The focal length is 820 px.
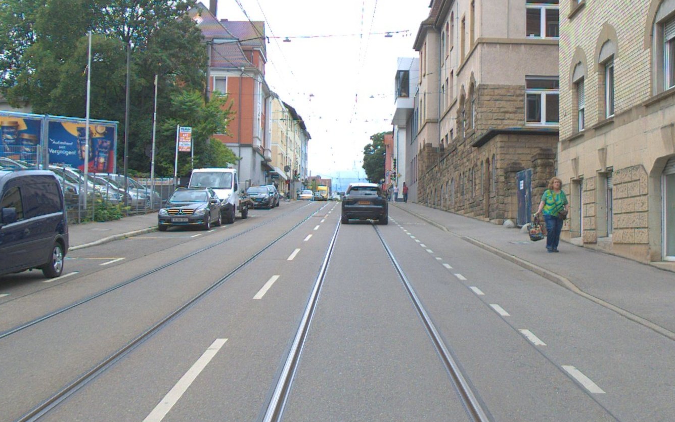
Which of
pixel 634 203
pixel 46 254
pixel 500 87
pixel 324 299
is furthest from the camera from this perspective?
pixel 500 87

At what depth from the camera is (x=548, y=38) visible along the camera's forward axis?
3840 centimetres

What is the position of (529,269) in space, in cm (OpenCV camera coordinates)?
(383, 111, 1615)

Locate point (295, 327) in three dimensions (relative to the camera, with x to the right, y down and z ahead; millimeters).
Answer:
(-476, 1247, 9271)

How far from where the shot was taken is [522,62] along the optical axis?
38055 millimetres

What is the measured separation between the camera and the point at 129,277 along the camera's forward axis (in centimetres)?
1403

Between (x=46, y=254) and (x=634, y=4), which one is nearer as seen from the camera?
(x=46, y=254)

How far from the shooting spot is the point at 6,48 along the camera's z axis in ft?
217

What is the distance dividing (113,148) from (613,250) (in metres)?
34.2

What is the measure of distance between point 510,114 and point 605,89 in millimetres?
18622

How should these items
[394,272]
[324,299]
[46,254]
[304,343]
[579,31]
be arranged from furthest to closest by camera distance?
[579,31] > [394,272] > [46,254] > [324,299] > [304,343]

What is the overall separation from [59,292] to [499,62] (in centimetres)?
2952

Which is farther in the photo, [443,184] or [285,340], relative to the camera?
[443,184]

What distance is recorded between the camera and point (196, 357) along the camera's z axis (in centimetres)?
766

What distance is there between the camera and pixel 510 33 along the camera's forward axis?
38.2m

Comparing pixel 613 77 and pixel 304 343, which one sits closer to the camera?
pixel 304 343

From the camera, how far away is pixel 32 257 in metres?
12.9

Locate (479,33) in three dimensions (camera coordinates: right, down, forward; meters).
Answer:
(6.76, -8.10, 38.58)

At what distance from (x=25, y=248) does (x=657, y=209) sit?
11.6m

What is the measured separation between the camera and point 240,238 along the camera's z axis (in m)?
24.2

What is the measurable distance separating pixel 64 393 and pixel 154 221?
26.4m

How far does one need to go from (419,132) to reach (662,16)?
183 ft

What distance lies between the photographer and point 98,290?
12.3m
